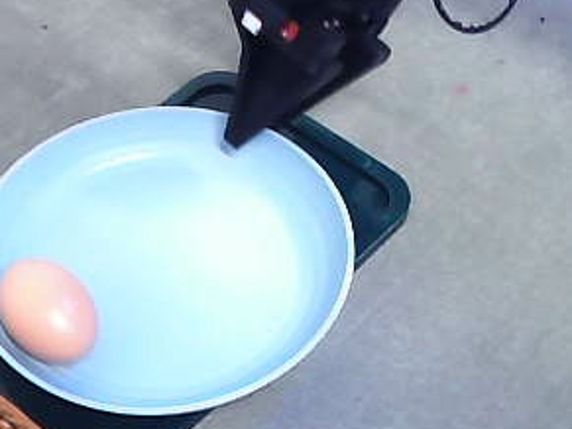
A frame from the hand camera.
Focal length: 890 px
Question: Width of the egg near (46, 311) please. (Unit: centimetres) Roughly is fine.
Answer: Approx. 6 centimetres

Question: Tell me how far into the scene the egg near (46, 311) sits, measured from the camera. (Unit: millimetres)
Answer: Approx. 424 millimetres

